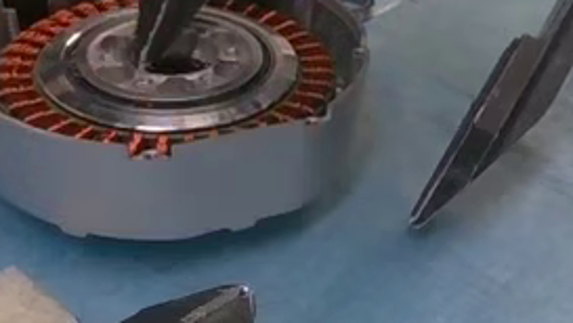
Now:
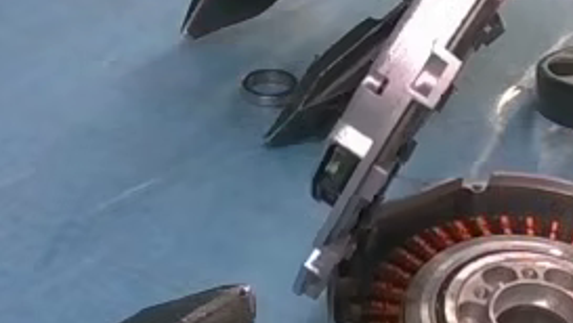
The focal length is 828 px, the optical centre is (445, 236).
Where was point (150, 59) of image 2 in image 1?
out of view
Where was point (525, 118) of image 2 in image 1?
out of view
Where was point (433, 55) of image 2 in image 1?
moved
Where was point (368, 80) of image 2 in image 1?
moved
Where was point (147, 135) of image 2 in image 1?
hidden
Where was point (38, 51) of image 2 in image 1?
out of view
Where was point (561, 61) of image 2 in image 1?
out of view
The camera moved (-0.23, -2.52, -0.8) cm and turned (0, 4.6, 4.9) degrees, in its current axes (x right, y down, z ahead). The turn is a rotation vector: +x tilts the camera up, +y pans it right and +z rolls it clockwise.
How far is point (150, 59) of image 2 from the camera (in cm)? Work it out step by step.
Same point in image 1: out of view, so can't triangulate
Depth ≈ 30.5 cm
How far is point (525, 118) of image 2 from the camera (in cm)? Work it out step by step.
Same point in image 1: out of view, so can't triangulate
Depth ≈ 30.2 cm
